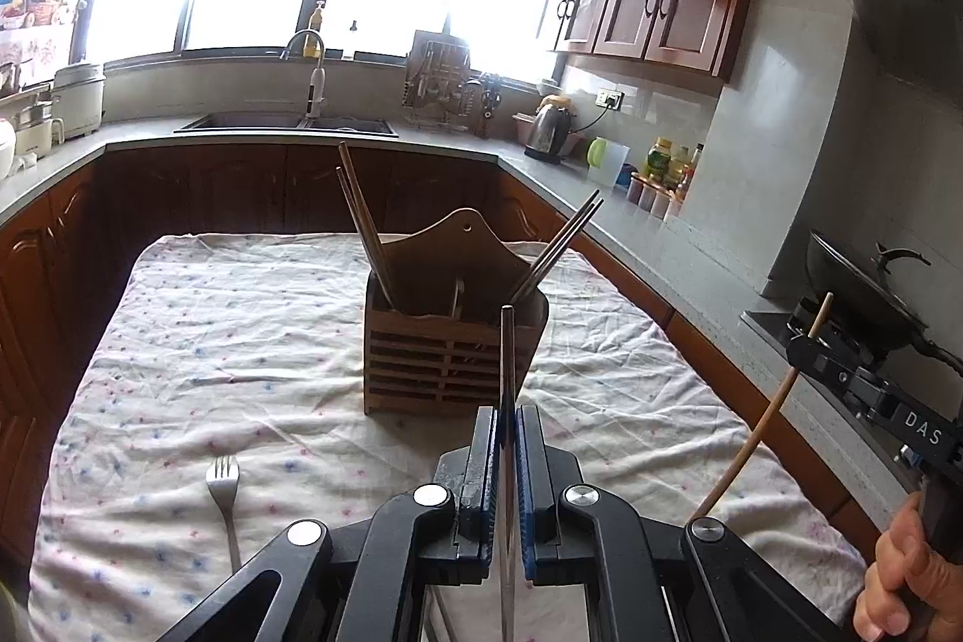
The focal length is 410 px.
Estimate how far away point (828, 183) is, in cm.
68.6
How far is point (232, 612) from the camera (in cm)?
3.9
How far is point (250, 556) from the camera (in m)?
0.211
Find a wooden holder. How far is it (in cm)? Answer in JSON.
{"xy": [431, 361], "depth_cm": 34.1}
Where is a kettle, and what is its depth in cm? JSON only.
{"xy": [549, 131], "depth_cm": 143.7}
